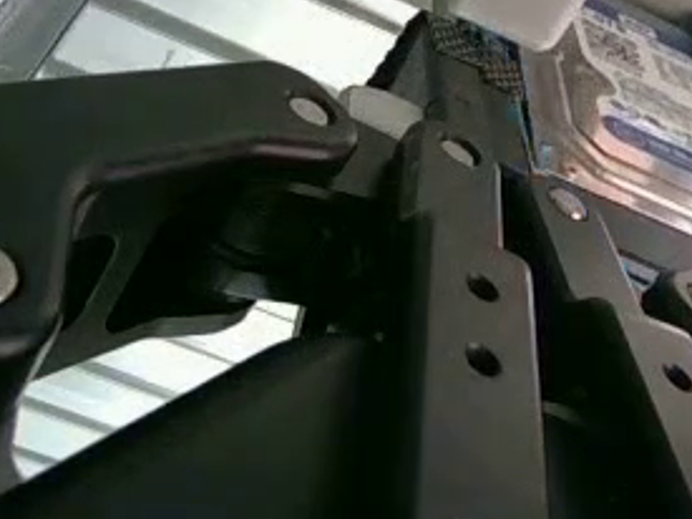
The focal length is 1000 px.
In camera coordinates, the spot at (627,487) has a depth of 9 cm.
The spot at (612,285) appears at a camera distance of 11 cm.
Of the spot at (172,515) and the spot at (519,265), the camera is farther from the spot at (519,265).
